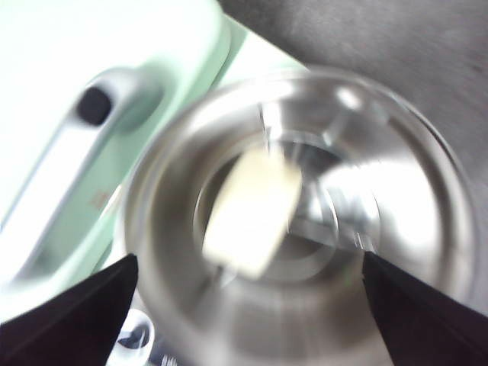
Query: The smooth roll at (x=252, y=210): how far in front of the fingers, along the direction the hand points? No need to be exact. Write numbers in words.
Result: Fifty-two millimetres
